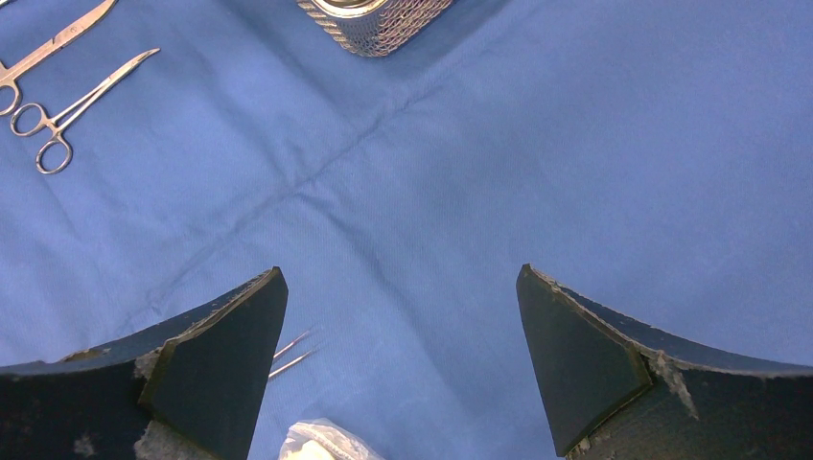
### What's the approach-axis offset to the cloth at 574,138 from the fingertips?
143 mm

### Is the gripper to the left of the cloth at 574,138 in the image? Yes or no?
yes

